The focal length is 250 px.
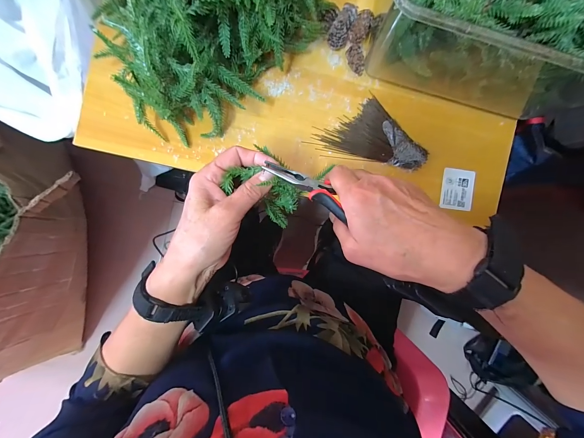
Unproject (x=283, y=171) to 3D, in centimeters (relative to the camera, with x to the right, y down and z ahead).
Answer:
(-0.7, -4.3, 22.5)

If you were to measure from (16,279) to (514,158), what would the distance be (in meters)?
0.984

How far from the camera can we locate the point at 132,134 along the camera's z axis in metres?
0.329

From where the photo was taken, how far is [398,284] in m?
0.211

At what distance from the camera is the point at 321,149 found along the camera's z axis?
349mm

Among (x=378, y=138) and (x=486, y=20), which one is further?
(x=378, y=138)

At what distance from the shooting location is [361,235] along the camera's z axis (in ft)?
0.632

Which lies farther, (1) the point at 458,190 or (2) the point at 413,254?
(1) the point at 458,190

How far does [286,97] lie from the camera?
0.342 metres

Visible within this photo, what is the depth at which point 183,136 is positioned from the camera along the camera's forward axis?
12.95 inches

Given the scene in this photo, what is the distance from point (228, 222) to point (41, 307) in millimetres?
587

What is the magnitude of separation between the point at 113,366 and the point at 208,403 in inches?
4.39

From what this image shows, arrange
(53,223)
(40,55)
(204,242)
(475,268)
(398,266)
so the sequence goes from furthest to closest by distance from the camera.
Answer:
(53,223)
(40,55)
(204,242)
(398,266)
(475,268)

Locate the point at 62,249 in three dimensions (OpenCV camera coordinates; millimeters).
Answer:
(-479, 63, 519)

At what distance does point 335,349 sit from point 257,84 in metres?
0.351

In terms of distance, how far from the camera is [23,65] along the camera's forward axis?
0.354m

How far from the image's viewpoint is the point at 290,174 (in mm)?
225

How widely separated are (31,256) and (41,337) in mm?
262

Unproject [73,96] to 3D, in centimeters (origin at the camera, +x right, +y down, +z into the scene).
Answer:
(-29.6, -16.6, 33.6)

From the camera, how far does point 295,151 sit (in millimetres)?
346

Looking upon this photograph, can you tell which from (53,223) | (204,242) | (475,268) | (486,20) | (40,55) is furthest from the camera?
(53,223)

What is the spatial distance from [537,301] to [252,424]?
213 mm

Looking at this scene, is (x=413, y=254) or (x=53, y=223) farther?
(x=53, y=223)
